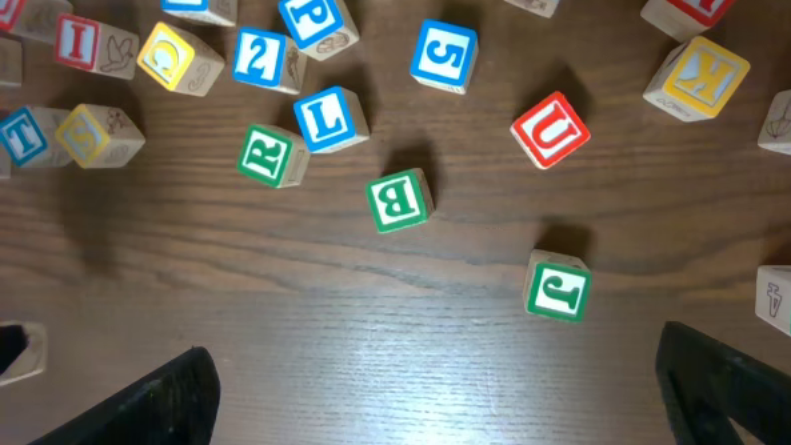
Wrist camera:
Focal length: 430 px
> How distant is the wooden block seen at (398,193) from the gripper fingertips? Roughly is fine.
154 mm
> Which direction, left or right, aligns the end effector with the pale pineapple block seen at (179,60)?
Left
> In the gripper's own coordinates, how far up or down is the pale pineapple block seen at (179,60) from its approach axis? Roughly is fine.
Up: 48 mm
> Still short of the pale pineapple block seen at (179,60) after the jaws advance 300 mm straight ahead? Yes or no?
No
